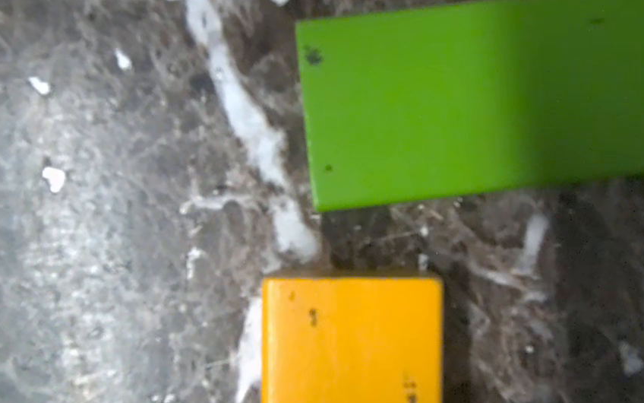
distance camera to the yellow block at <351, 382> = 0.081 m
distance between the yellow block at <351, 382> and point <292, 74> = 0.053 m
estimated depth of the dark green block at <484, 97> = 0.083 m
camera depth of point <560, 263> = 0.097 m
